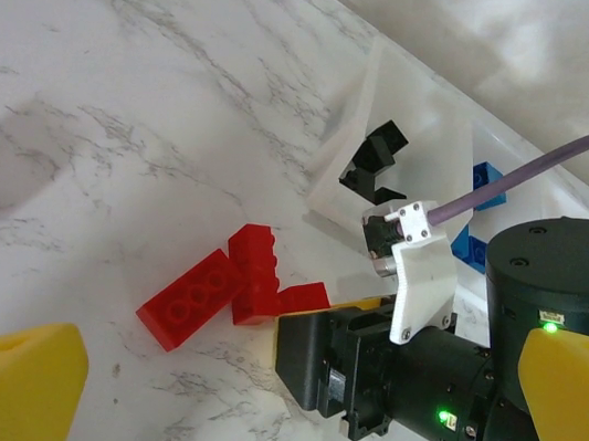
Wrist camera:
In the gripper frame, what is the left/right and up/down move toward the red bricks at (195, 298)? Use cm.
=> left by 6.7 centimeters, down by 10.5 centimeters
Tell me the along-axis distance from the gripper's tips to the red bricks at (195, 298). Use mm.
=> approximately 138 millimeters
